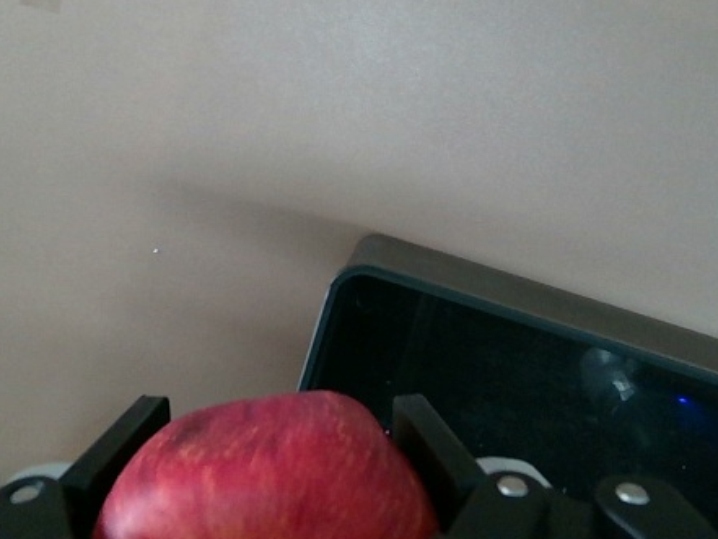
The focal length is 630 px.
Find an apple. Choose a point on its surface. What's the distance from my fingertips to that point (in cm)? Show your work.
Where the fingertips would meet: at (284, 418), depth ≈ 16.4 cm
Apple: at (295, 477), depth ≈ 10.7 cm
Ahead = object depth − fingertip depth = 10.7 − 16.4 = -5.7 cm
Right of the fingertips ≈ 0.5 cm
Down from the fingertips ≈ -1.2 cm
Straight-line distance = √(ahead² + right² + down²) = √((-5.7)² + 0.5² + (-1.2)²) = 5.8 cm
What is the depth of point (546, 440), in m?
0.358
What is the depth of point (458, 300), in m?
0.252
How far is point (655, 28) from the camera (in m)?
0.326
